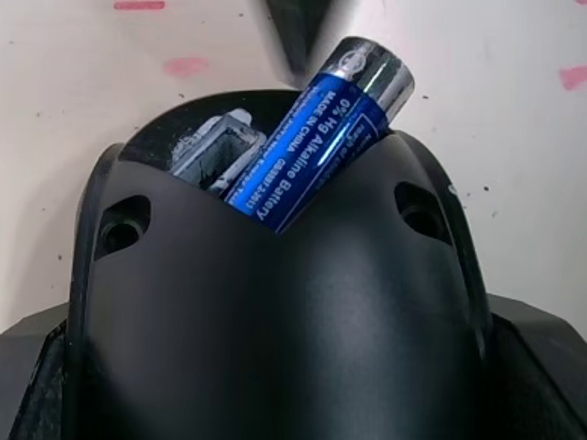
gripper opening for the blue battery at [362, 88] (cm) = 1.2
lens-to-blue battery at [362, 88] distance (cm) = 8.5
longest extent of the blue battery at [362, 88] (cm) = 3.2
